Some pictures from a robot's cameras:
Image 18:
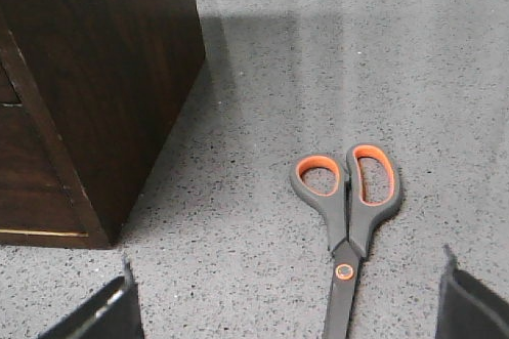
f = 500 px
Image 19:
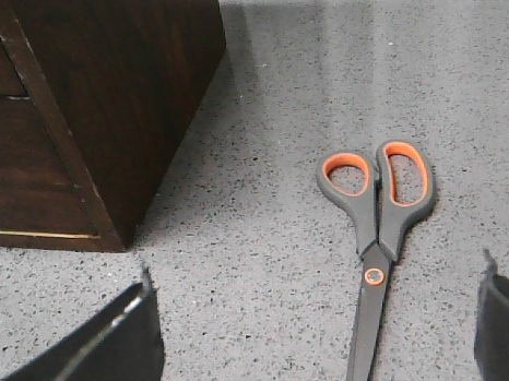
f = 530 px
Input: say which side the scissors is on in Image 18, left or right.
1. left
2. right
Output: 2. right
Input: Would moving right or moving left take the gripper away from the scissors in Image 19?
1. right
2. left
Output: 2. left
